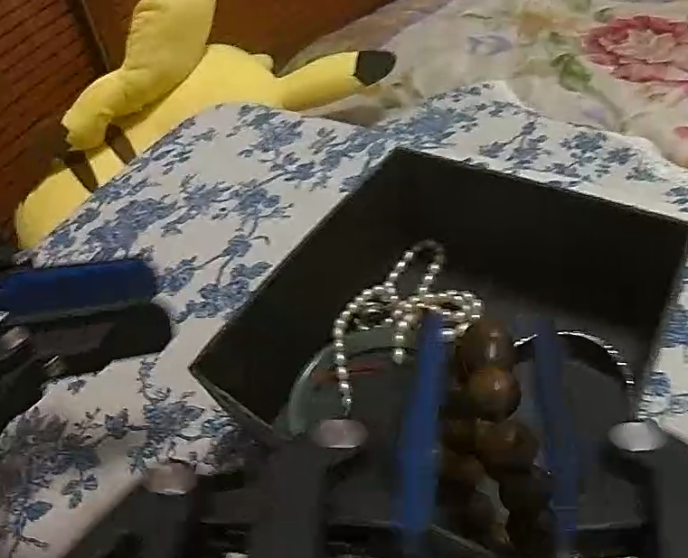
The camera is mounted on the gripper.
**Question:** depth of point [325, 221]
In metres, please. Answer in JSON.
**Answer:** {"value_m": 0.214}

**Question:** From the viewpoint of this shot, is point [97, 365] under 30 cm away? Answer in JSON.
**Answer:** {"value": true}

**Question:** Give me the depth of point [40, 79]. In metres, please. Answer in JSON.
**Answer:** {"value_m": 0.763}

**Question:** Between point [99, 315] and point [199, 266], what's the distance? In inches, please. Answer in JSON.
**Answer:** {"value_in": 6.2}

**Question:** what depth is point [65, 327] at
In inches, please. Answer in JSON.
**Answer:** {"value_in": 5.8}

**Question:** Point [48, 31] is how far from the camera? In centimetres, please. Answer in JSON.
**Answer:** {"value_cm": 73.9}

